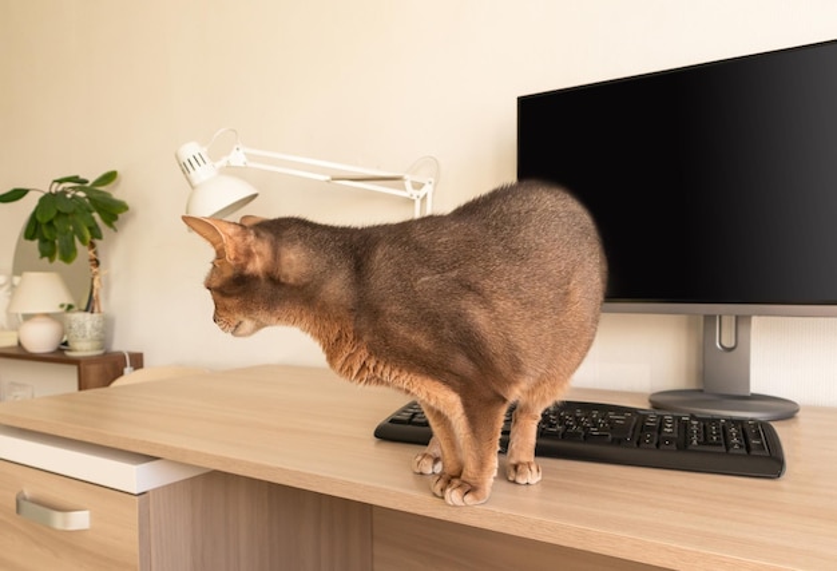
1. How far into the scene is the monitor stand, counting from the camera? Answer in cm. A rough figure will do.
123 centimetres.
2. Give me the longest visible dimension of the black keyboard. Answer in cm. A rough figure will do.
43 centimetres.
